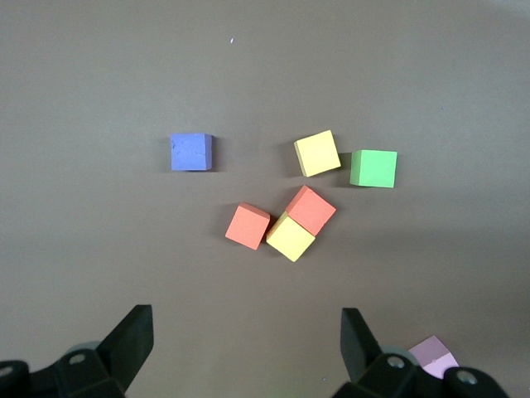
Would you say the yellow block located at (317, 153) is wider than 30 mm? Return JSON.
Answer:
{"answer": true}
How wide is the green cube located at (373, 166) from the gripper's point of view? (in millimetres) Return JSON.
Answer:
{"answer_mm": 74}
